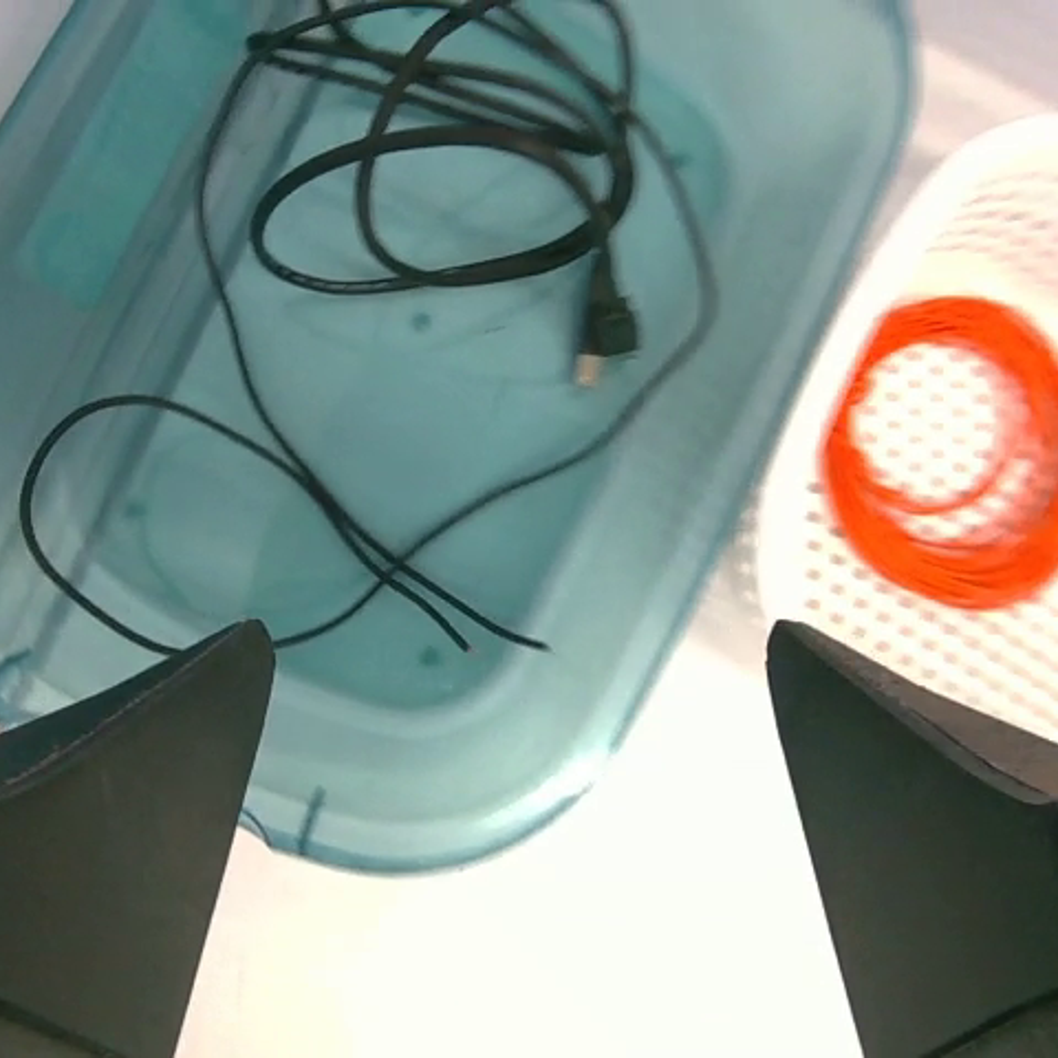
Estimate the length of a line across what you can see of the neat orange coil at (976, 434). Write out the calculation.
Physical size: about 13.0 cm
Endpoints: (901, 585), (1031, 325)
Size in the image = sqrt((1031 - 901)^2 + (585 - 325)^2) = 291 px
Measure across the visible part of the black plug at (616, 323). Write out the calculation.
Physical size: about 2.1 cm
Endpoints: (585, 318), (637, 327)
Size in the image = sqrt((637 - 585)^2 + (327 - 318)^2) = 53 px
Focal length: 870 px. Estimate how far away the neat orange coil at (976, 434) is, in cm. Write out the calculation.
Distance = focal length * physical size / size in the image = 870 * 13.0 / 291 = 38.9 cm
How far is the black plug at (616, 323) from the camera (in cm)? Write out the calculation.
Distance = focal length * physical size / size in the image = 870 * 2.1 / 53 = 34.5 cm
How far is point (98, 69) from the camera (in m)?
0.269
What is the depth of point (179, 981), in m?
0.113
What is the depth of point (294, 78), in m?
0.338
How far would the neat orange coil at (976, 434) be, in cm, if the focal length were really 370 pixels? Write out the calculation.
Distance = focal length * physical size / size in the image = 370 * 13.0 / 291 = 16.5 cm
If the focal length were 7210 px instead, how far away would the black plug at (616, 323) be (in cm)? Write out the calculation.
Distance = focal length * physical size / size in the image = 7210 * 2.1 / 53 = 285.7 cm
